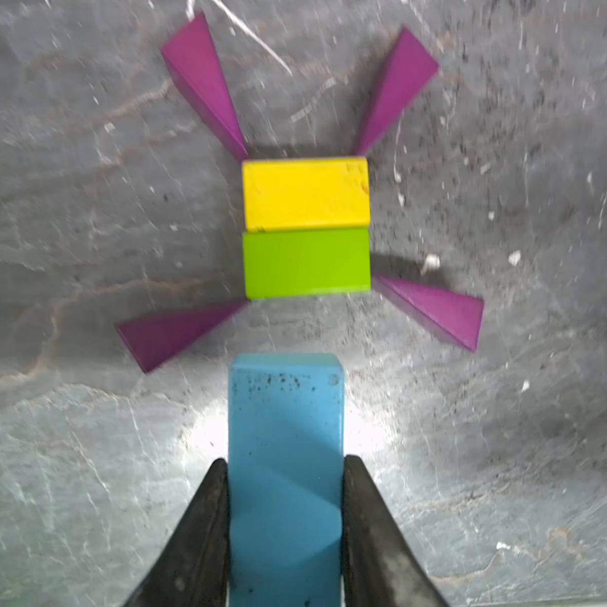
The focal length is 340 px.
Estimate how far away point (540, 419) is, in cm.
20.2
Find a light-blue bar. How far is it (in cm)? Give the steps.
Position in the image: (286, 405)
Edge pixels: (228, 479), (341, 480)
Span in pixels = √((341 − 228)² + (480 − 479)²) = 113 px
True span ≈ 2.7 cm
Distance = focal length × true span ÷ span in pixels = 340 × 2.7 ÷ 113 = 8.1 cm
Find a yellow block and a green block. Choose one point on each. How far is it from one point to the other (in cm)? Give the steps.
Yellow block: at (312, 192), depth ≈ 15.9 cm
Green block: at (309, 262), depth ≈ 15.9 cm
Gap across the image ≈ 3.0 cm
Depth gap = 15.9 − 15.9 = 0.0 cm
Distance = √(gap across the image² + depth gap²) = √(3.0² + 0.0²) = 3.0 cm
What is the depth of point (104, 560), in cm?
18.4
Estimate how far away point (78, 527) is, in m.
0.182
